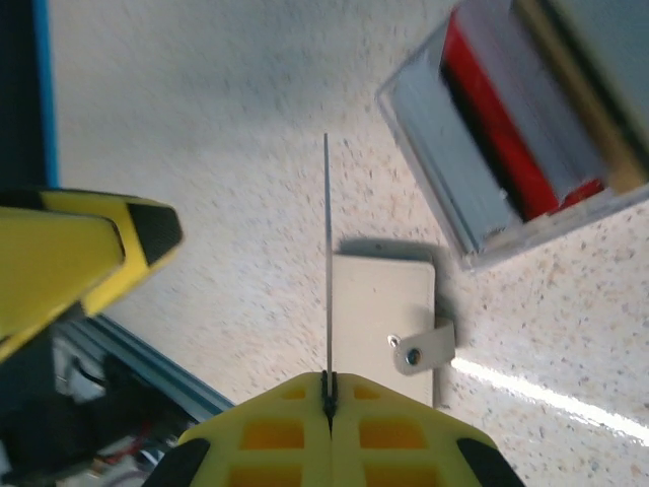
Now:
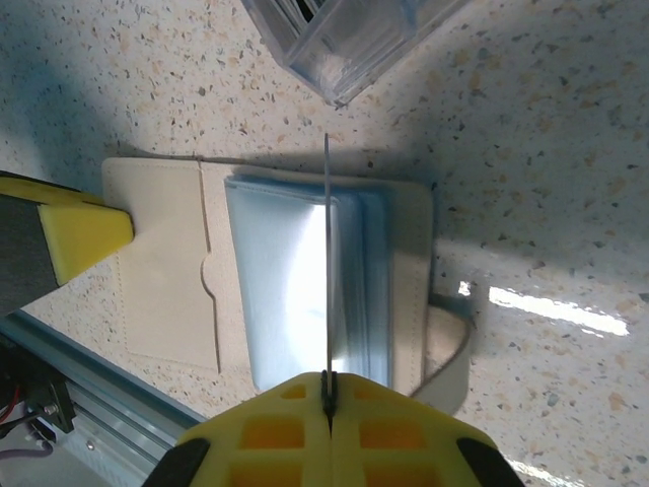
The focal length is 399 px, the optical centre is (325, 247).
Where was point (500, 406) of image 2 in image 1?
[560, 467]
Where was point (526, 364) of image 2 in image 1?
[577, 440]
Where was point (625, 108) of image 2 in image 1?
[629, 305]
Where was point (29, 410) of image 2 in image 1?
[147, 442]
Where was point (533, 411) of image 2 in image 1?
[582, 473]
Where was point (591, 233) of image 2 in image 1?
[615, 365]
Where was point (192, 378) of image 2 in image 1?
hidden
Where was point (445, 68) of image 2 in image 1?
[534, 267]
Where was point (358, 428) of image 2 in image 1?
on the gripper
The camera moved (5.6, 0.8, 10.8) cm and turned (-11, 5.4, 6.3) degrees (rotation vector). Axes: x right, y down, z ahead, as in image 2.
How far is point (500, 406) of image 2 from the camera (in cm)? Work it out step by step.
In image 1: (560, 467)
Lens distortion: small
With the camera's turn undone = (560, 467) rotated by (11, -5.4, -6.3) degrees = (513, 347)
Disparity in y = 347 − 406 = -59 px
Pixels from centre = 347 − 247 = 100 px
Depth = (focal length × move down − pixels from centre × move ahead) / disparity = (399 × 0.8 − 100 × 10.8) / (-59) = (319.2 − 1080) / (-59) = -760.8 / (-59) = 12.9 cm
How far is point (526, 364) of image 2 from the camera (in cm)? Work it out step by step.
In image 1: (577, 440)
Lens distortion: small
With the camera's turn undone = (577, 440) rotated by (11, -5.4, -6.3) degrees = (527, 322)
Disparity in y = 322 − 364 = -42 px
Pixels from centre = 322 − 247 = 75 px
Depth = (focal length × move down − pixels from centre × move ahead) / disparity = (399 × 0.8 − 75 × 10.8) / (-42) = (319.2 − 810) / (-42) = -490.8 / (-42) = 11.7 cm
